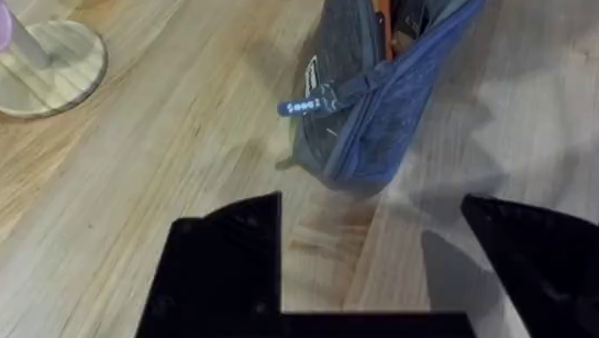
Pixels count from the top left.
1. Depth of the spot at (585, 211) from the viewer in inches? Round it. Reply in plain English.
It's 11 in away.
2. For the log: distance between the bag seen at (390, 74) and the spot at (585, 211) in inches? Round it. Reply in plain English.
Looks like 7 in.
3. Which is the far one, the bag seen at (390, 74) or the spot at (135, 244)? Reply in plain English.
The more distant is the spot at (135, 244).
